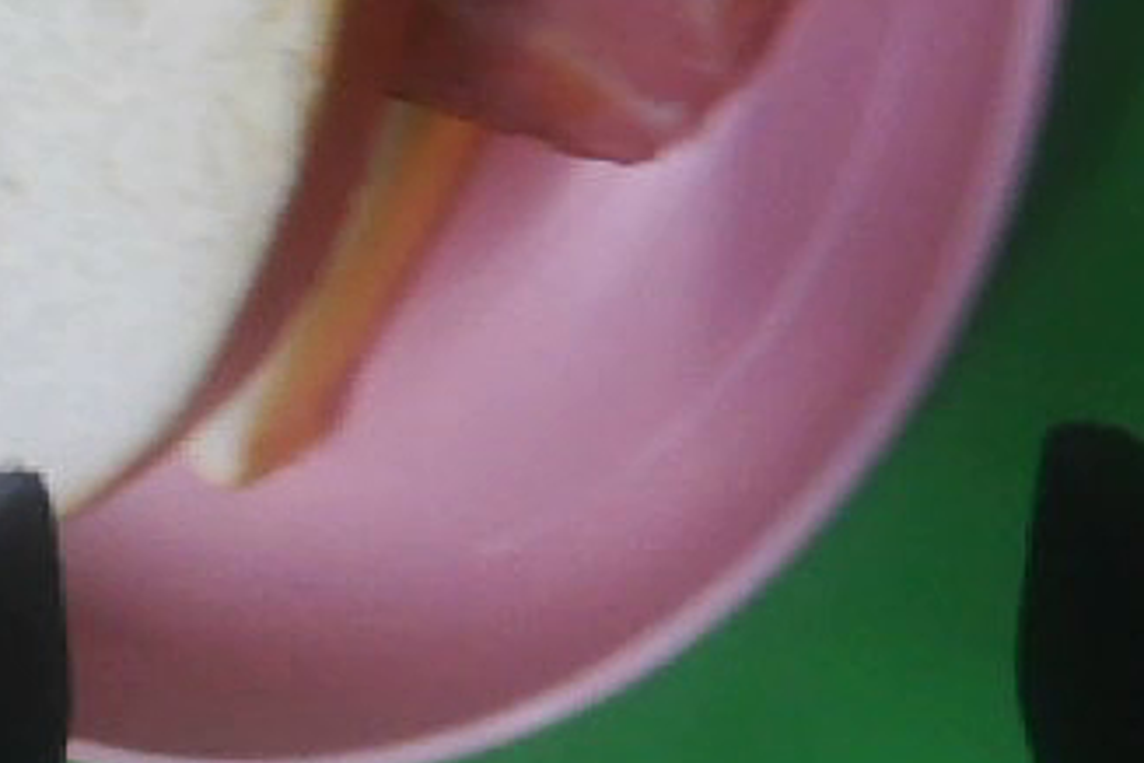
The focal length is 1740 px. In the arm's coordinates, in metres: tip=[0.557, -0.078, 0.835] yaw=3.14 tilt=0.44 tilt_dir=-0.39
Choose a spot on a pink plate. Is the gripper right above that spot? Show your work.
Pink plate: at (641, 369)
Spot straight below the gripper: (798, 261)
Error right in the image ≈ -0.019 m
Error up in the image ≈ -0.016 m
Image right, in the arm's axes = (cos(yaw), sin(yaw)) = (cos(3.14), sin(3.14)) = (-1.000, 0.002)
Image up, in the arm's axes = (-sin(yaw), cos(yaw)) = (-0.002, -1.000)
Move = error right × image right + error up × image up = -0.019 × (-1.000, 0.002) + (-0.016) × (-0.002, -1.000) = (0.019, 0.016) m
Target = tip + move = (0.557, -0.078) + (0.019, 0.016) = (0.576, -0.062) m
Distance to move = √(0.019² + 0.016²) = 0.025 m
Lined up (within 0.02 m)? 0.025 ≥ 0.02, so no
